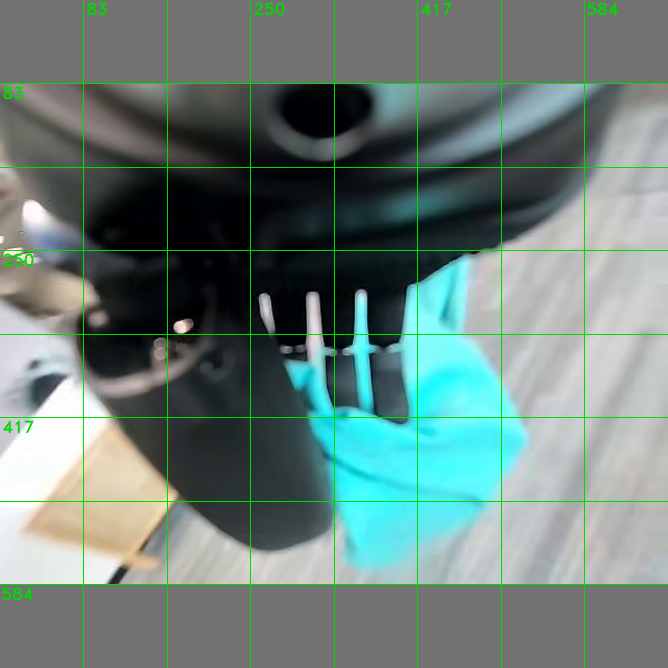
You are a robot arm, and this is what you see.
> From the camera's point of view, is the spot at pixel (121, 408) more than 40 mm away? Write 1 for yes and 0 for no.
1
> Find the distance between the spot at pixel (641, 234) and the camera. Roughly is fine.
603 mm
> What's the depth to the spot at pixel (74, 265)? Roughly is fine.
67 mm
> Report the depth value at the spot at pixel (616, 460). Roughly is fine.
449 mm
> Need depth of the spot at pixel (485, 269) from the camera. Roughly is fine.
810 mm
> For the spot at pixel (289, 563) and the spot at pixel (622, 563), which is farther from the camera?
The spot at pixel (289, 563)
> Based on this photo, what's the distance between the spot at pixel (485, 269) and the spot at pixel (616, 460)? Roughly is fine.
509 mm
